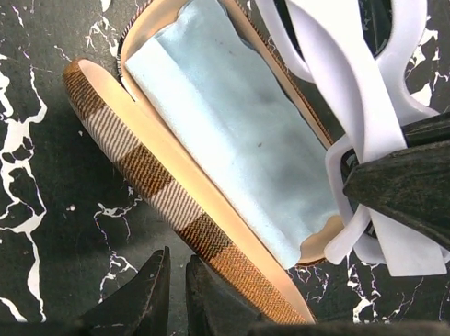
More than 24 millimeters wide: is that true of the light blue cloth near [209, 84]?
yes

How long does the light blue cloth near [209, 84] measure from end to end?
About 136 millimeters.

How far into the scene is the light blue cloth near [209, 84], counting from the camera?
I'd estimate 182 millimeters.

